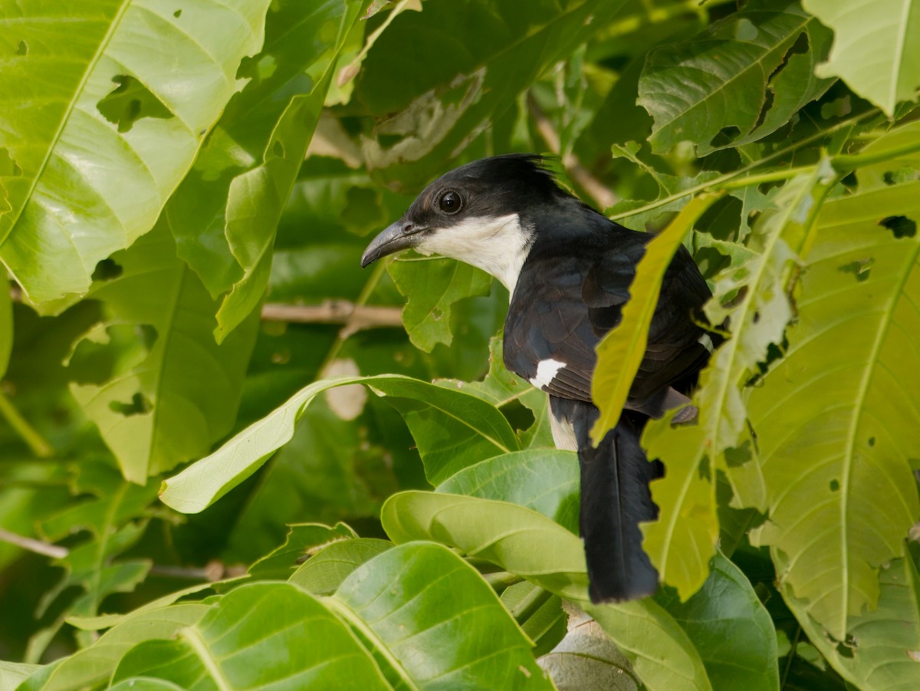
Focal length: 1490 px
**Question:** Give your best guess for how wide the black and white bird is. (in cm)
**Answer:** 11.6 cm.

**Question:** Estimate how far the black and white bird @ x=567, y=331 lies from the sunlit leaf @ x=417, y=408 in the physical scene. (in cm)
**Answer:** 11.0 cm.

